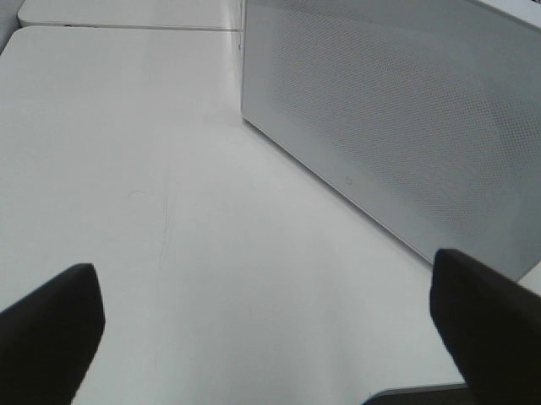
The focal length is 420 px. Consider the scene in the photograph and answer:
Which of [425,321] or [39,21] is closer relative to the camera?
[425,321]

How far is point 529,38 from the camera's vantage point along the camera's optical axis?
0.252 metres

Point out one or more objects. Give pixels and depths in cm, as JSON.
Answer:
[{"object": "table", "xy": [126, 169], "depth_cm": 49.4}]

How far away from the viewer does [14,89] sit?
1.879ft

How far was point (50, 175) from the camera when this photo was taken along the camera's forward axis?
0.480 metres

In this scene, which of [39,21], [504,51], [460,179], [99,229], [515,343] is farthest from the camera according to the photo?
[39,21]

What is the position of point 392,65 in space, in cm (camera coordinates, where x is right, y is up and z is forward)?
(10.0, 9.6, 33.9)

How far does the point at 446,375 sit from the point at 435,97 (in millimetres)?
240

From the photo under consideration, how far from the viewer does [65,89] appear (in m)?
0.581

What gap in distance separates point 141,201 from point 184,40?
1.102 feet

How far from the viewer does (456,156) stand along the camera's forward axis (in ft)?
1.106

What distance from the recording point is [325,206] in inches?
18.92

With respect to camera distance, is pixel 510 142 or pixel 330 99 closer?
pixel 510 142

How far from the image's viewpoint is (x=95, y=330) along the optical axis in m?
0.116

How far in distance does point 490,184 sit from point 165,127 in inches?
15.14

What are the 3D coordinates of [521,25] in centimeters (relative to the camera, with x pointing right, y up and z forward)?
(15.1, 9.5, 25.1)

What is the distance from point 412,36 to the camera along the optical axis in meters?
0.313

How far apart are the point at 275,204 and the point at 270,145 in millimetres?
97
